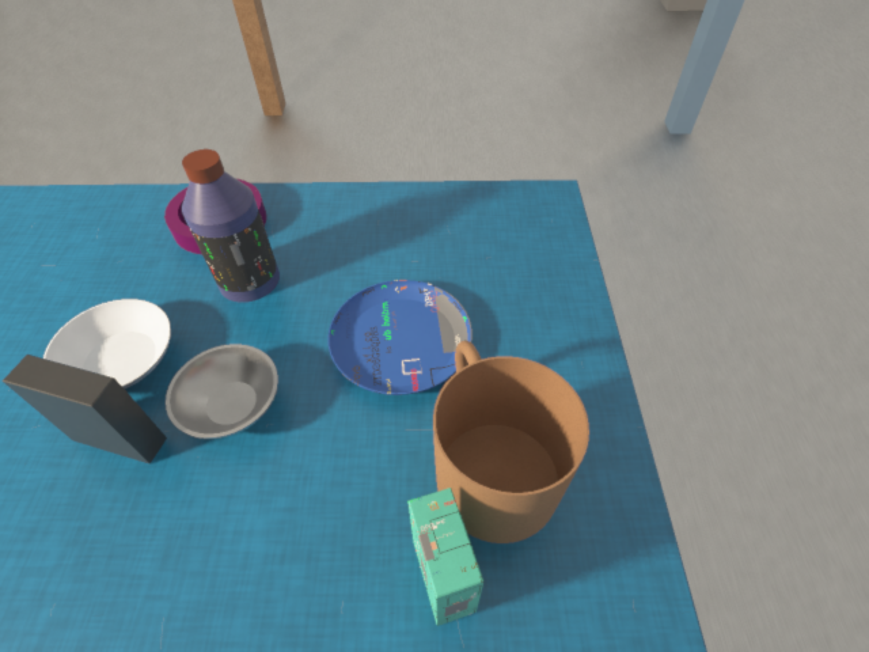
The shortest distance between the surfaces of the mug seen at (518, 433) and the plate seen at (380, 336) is 0.018 m.
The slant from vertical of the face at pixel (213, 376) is 50 deg.
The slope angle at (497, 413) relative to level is 89 deg.
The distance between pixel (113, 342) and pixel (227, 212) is 0.171 m.
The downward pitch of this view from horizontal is 52 deg.
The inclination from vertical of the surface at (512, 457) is 90 deg.
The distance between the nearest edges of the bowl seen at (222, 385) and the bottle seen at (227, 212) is 0.074 m.
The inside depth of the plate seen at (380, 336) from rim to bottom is 0.012 m.
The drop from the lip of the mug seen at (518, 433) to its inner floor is 0.093 m.
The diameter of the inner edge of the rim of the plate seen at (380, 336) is 0.129 m.
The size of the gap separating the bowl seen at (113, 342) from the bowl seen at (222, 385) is 0.026 m.
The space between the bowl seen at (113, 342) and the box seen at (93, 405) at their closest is 0.005 m.
